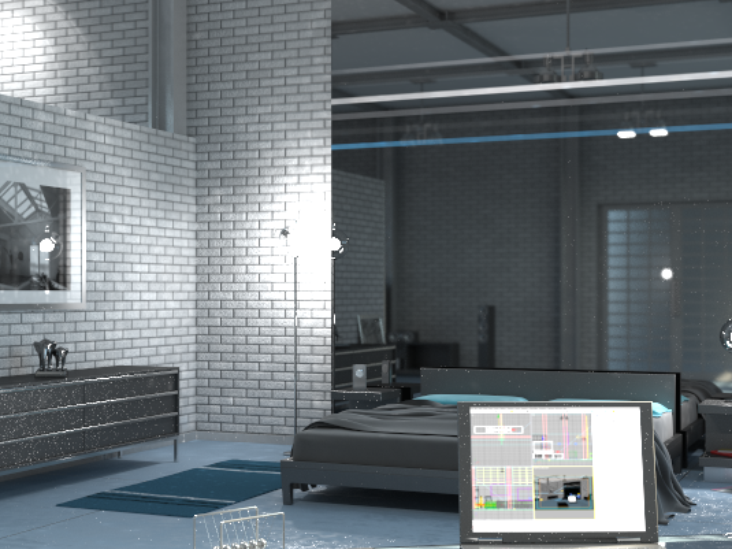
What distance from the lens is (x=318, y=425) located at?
7.12m

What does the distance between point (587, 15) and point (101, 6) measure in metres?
4.26

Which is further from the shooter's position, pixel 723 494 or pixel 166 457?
pixel 166 457

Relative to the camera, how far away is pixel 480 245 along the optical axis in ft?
29.3

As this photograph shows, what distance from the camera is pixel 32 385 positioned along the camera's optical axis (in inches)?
283

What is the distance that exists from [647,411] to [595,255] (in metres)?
6.35

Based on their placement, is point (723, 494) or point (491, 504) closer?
point (491, 504)

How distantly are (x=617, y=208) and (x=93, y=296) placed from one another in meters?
3.78

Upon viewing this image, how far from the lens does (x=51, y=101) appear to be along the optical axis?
1064 cm

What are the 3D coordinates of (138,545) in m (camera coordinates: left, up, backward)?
(1.09, -1.31, -5.81)

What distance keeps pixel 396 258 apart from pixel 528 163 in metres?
1.23

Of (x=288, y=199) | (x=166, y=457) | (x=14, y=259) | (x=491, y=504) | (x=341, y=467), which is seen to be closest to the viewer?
(x=491, y=504)

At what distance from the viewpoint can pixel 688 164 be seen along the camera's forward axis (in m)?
8.38

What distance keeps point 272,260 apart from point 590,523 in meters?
7.56

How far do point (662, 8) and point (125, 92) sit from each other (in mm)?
4525

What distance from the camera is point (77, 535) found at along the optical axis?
6.03m

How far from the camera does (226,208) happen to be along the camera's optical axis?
994 cm

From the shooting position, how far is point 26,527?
6.23 m

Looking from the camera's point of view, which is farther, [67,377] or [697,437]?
[697,437]

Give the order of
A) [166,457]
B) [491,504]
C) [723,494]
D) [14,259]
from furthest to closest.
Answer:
[166,457] → [14,259] → [723,494] → [491,504]

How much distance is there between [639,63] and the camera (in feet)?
28.0

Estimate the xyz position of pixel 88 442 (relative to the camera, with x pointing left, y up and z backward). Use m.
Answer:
(1.78, -1.08, -7.74)

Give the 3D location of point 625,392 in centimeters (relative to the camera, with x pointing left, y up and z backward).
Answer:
(-179, -81, -838)
